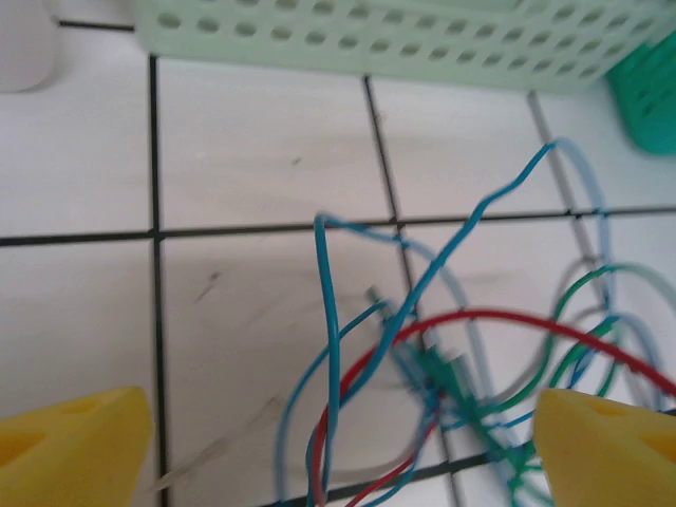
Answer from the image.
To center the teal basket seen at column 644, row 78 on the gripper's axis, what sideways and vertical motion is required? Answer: Right: 6.6 inches; up: 2.3 inches.
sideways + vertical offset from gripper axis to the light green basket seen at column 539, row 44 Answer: Right: 3.7 inches; up: 2.9 inches.
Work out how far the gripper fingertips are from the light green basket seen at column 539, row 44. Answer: 7.6 inches.
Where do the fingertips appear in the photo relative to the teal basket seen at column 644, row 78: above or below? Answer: Below.
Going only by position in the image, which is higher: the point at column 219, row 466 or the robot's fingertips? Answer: The robot's fingertips.
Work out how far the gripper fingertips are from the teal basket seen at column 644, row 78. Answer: 9.9 inches.
